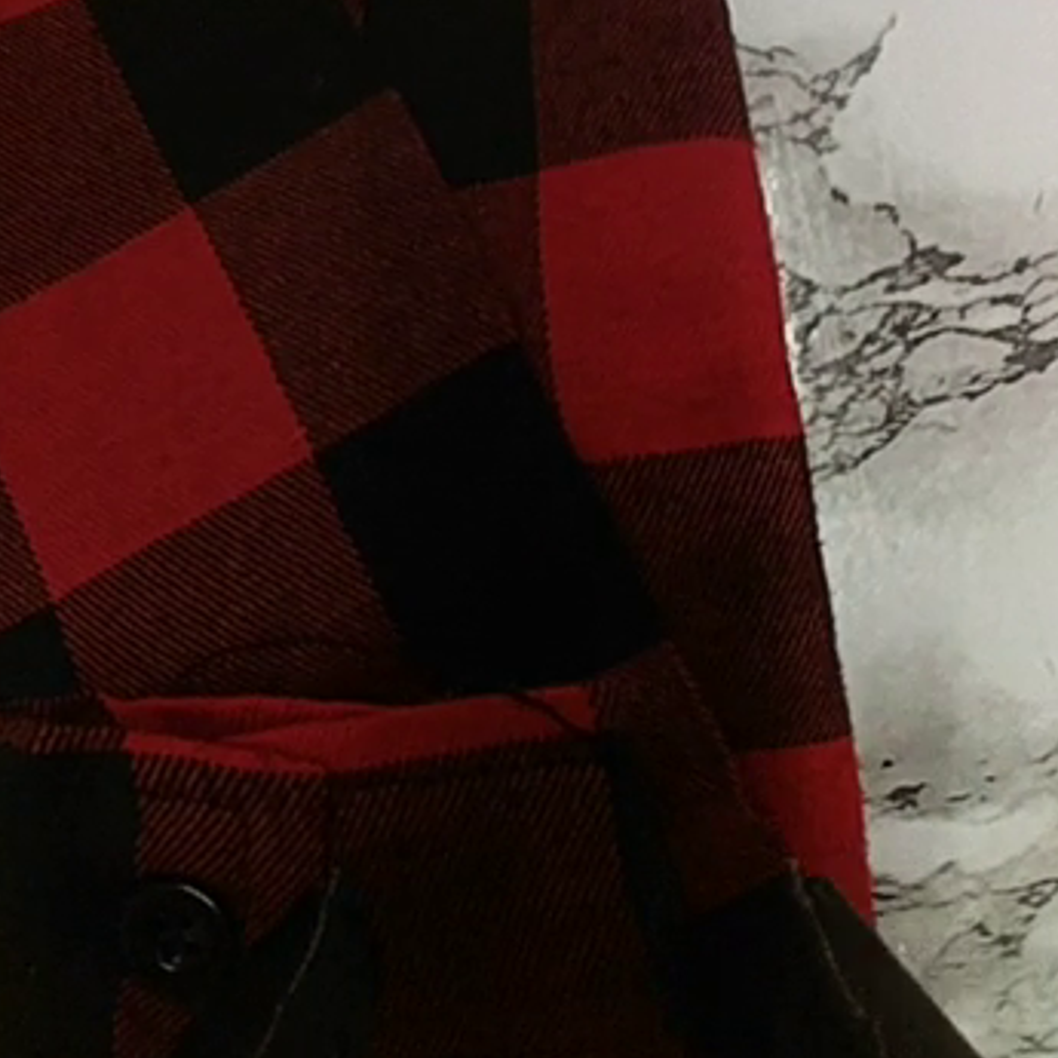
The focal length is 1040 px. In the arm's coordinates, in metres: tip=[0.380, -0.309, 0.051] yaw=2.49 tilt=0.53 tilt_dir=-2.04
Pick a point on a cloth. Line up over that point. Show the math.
Cloth: pixel (176, 345)
Where the gripper would land: (568, 932)
Offset right in the image ≈ -0.051 m
Offset up in the image ≈ 0.062 m
Image right, in the arm's axes = (cos(yaw), sin(yaw)) = (cos(2.49), sin(2.49)) = (-0.795, 0.606)
Image up, in the arm's axes = (-sin(yaw), cos(yaw)) = (-0.606, -0.795)
Move = offset right · image right + offset up · image up = -0.051 · (-0.795, 0.606) + 0.062 · (-0.606, -0.795) = (0.003, -0.080) m
New position = tip + move = (0.380, -0.309) + (0.003, -0.080) = (0.383, -0.389) m
Length of the move = √(0.003² + (-0.080)²) = 0.080 m
Lined up to begin with (within 0.02 m)? 0.080 ≥ 0.02, so no
